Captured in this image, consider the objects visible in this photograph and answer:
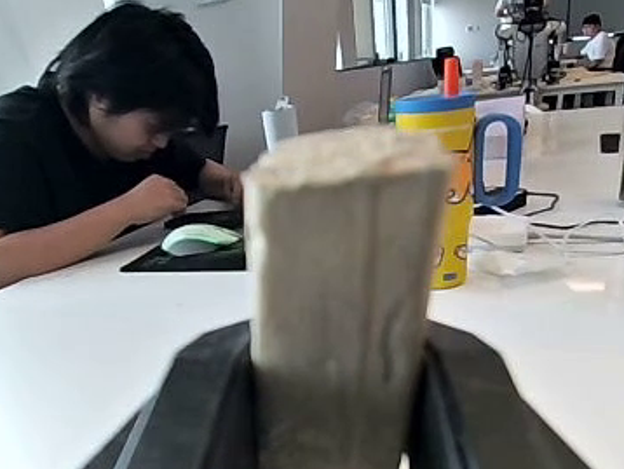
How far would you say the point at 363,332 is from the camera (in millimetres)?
70

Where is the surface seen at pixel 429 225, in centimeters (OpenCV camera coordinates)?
(1.5, -0.1, 6.8)

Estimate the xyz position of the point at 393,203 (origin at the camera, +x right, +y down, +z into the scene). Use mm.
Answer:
(10, -4, 67)

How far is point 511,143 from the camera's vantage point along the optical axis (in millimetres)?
586

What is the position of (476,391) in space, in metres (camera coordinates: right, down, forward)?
(0.021, 0.020, 0.064)

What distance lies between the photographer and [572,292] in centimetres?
53.2

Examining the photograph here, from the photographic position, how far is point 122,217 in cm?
87.9

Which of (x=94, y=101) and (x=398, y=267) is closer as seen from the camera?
(x=398, y=267)

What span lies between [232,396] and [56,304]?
673mm

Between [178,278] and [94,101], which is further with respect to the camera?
[94,101]

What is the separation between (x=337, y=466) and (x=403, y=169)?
1.78 inches

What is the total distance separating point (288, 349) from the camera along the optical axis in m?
0.07

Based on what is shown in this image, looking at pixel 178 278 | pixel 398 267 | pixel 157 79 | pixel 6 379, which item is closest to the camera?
pixel 398 267

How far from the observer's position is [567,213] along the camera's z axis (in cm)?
78.3

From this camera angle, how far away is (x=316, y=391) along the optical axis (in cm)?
7.3

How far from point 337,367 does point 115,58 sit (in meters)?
0.96

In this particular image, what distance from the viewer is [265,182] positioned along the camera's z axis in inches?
2.62

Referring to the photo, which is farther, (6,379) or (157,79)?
(157,79)

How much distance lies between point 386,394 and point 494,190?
1.874 ft

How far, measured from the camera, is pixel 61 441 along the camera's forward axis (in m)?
0.38

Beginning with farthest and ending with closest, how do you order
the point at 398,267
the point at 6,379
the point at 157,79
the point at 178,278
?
the point at 157,79, the point at 178,278, the point at 6,379, the point at 398,267

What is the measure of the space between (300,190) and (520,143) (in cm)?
57.3

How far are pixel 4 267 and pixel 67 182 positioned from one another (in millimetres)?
200
